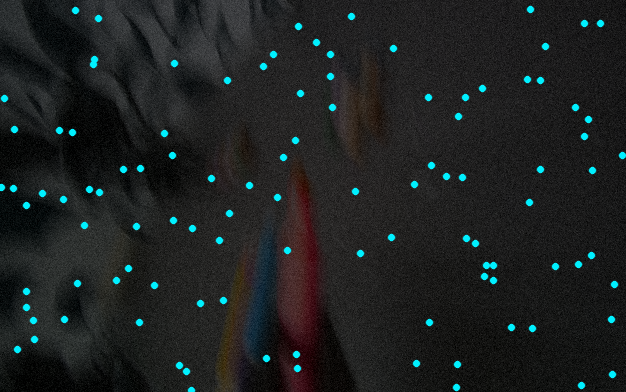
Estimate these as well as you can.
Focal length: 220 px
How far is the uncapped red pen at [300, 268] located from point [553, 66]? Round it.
8 inches.
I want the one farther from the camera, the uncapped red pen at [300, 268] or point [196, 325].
Point [196, 325].
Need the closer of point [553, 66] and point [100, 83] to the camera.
Point [553, 66].
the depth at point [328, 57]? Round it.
12 inches.
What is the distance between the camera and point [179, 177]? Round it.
16 inches.
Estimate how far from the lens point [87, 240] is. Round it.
23 inches.
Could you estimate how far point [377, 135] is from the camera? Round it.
8 inches.
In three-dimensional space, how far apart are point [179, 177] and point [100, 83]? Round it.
20 inches.
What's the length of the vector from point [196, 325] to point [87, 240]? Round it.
21 inches.
